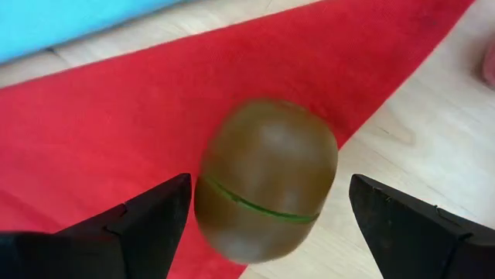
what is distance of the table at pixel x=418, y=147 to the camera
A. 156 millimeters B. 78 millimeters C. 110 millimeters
C
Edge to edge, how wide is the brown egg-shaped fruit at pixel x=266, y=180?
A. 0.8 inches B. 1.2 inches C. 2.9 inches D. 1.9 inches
D
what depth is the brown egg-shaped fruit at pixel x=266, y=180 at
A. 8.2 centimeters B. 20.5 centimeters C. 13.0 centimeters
A
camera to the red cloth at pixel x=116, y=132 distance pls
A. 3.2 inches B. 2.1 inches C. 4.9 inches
C
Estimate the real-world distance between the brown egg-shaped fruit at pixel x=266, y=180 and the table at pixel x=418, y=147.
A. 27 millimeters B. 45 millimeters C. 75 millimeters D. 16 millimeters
C
